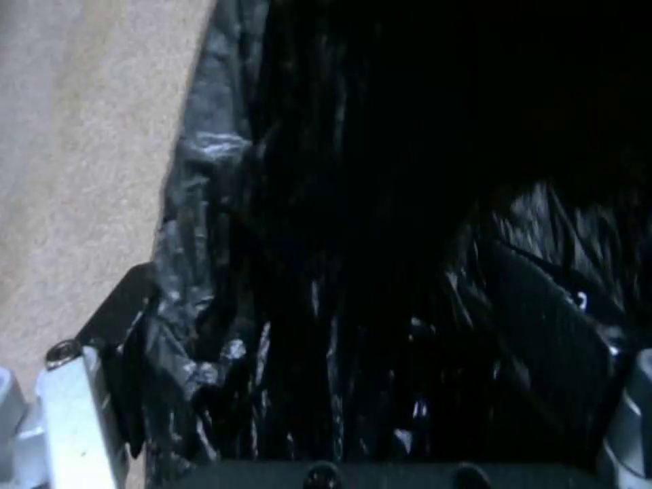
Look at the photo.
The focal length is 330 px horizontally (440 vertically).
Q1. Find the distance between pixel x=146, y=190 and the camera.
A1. 323 mm

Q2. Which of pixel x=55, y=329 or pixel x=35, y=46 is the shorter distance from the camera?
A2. Pixel x=55, y=329

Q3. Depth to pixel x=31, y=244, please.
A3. 312 mm

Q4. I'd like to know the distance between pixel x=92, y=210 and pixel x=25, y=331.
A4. 97 mm

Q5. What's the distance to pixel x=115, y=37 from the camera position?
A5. 358 mm

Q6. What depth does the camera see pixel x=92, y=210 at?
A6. 318 mm

